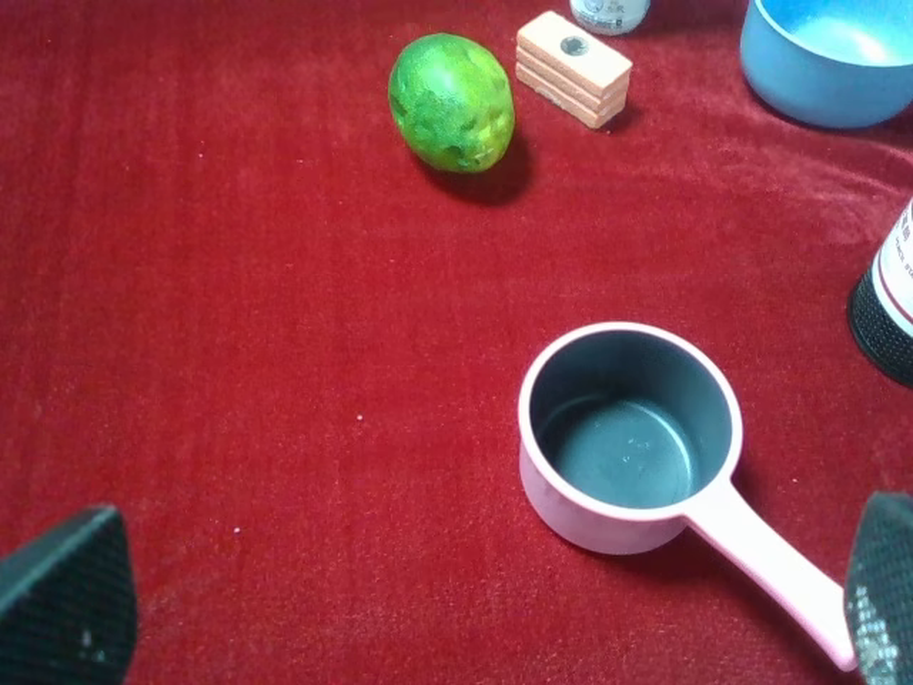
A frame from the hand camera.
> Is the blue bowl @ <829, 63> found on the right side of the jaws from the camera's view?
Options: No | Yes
Yes
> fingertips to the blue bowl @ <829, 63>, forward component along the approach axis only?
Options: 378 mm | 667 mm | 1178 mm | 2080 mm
378 mm
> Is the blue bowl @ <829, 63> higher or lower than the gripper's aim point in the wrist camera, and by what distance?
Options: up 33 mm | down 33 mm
up 33 mm
